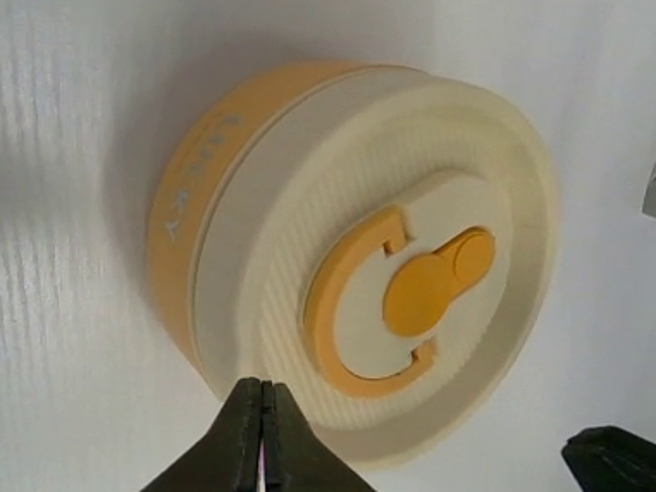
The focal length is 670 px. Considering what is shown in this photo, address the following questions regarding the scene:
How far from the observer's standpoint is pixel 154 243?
0.643 ft

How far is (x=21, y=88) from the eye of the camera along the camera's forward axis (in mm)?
173

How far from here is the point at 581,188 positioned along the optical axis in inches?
12.98

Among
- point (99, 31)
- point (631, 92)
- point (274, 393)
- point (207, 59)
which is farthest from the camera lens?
point (631, 92)

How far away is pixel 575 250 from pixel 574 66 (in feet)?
0.305

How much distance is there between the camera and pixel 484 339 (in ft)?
0.719

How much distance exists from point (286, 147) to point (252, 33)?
0.195 feet

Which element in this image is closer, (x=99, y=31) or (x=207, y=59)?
(x=99, y=31)

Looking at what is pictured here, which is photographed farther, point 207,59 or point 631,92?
point 631,92

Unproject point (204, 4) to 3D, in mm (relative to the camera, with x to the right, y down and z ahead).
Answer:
(-35, -68, 195)

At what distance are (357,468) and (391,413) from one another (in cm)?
2.0

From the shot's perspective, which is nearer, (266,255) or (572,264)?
(266,255)

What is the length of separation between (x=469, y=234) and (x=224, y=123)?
0.075 m

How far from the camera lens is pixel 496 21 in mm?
263

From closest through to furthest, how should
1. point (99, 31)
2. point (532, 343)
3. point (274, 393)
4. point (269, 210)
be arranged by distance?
1. point (274, 393)
2. point (269, 210)
3. point (99, 31)
4. point (532, 343)

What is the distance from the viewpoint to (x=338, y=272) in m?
0.171

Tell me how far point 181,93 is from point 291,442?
0.129 metres

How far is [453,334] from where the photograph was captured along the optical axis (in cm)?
20.5

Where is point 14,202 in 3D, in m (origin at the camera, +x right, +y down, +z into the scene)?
(-0.086, -0.012, 0.180)

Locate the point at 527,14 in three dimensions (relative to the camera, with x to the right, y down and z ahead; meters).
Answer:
(0.075, -0.088, 0.271)

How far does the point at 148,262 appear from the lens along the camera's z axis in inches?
7.92

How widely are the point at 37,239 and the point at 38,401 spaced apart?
0.176 feet

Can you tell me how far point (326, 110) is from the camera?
168 mm
